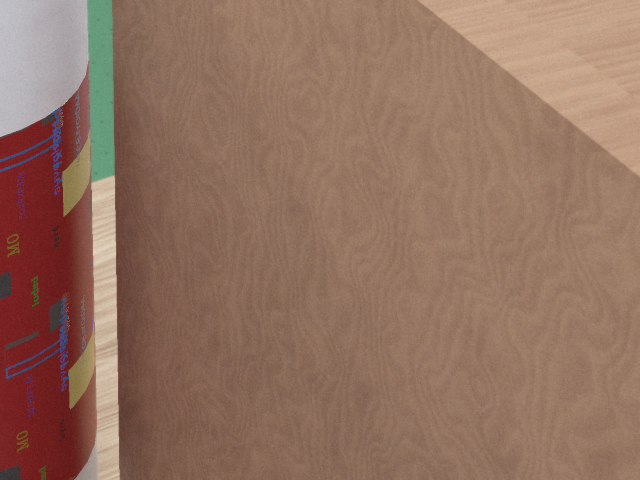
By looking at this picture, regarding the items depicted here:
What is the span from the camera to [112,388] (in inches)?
25.69

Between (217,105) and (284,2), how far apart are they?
4.8 cm

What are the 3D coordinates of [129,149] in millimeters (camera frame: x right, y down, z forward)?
(-47, -22, 503)

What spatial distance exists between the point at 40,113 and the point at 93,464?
0.125 m

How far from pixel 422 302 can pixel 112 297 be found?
322 mm

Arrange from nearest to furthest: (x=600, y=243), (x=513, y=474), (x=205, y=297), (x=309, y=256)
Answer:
(x=600, y=243), (x=513, y=474), (x=309, y=256), (x=205, y=297)

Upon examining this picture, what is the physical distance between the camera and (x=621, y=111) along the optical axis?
330 millimetres

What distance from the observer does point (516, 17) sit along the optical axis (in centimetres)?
35.7

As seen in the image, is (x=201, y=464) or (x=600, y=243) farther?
(x=201, y=464)

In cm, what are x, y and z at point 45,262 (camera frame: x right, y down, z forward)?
(-6.7, 0.6, 50.5)

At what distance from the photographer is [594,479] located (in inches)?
13.62

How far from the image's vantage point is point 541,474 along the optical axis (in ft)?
1.186

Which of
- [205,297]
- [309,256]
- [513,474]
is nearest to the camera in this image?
[513,474]

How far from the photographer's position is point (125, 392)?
21.59 inches

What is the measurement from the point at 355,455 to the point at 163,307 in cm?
9.6

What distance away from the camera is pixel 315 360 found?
43.5 cm

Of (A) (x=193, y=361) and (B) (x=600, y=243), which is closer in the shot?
(B) (x=600, y=243)

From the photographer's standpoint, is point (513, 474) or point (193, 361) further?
point (193, 361)

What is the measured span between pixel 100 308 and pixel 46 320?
6.87 inches

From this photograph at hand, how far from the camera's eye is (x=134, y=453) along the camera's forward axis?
1.816 ft

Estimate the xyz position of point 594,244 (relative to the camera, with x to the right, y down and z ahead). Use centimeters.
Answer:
(4.4, 0.1, 32.9)

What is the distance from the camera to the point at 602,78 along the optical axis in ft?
1.113

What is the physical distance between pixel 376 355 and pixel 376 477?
0.095 feet
